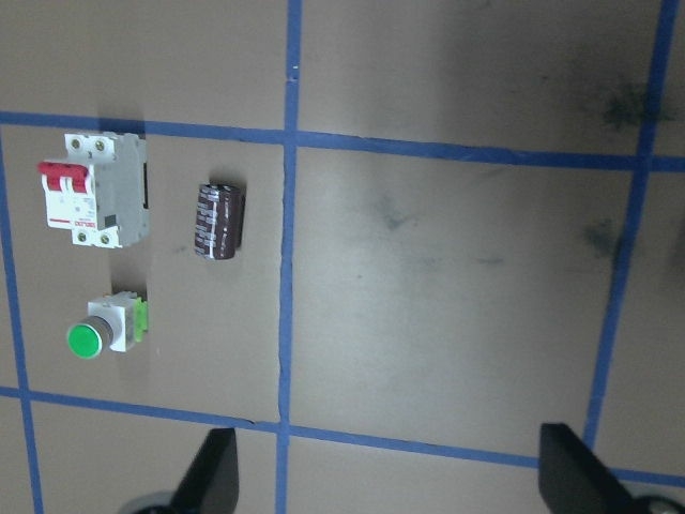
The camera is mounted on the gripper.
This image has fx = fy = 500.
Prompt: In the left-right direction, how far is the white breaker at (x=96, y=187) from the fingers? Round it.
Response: 17 cm left

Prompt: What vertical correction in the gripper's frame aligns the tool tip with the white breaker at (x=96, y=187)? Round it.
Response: 9 cm up

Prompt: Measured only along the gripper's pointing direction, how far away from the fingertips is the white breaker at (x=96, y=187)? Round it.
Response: 17 cm

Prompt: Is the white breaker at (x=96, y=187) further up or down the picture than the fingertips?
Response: up

